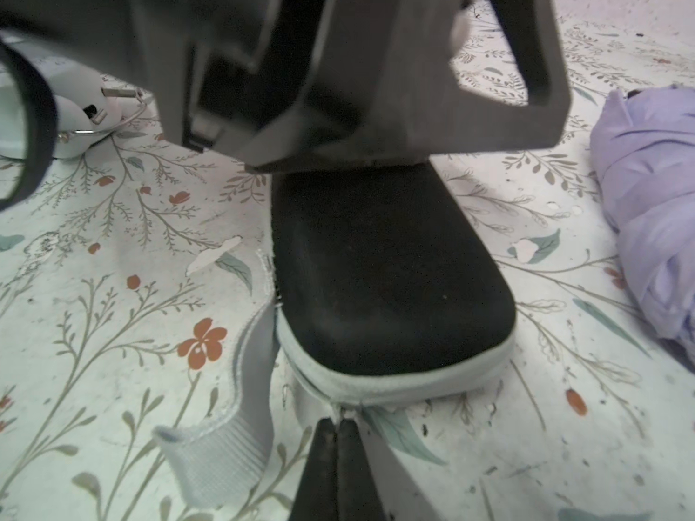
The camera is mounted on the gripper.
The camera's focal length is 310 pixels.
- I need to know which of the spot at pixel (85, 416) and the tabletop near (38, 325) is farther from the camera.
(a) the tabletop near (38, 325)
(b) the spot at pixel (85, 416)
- (a) the tabletop near (38, 325)
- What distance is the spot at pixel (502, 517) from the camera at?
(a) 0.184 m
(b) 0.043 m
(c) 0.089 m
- (c) 0.089 m
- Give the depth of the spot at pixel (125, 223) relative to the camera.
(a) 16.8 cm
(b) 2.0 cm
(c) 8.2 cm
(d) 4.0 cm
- (a) 16.8 cm
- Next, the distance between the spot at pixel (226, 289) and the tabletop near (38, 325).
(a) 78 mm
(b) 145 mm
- (a) 78 mm
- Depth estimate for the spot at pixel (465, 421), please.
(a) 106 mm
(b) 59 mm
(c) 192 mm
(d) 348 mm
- (a) 106 mm
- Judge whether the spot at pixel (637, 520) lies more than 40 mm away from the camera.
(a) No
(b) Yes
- (b) Yes
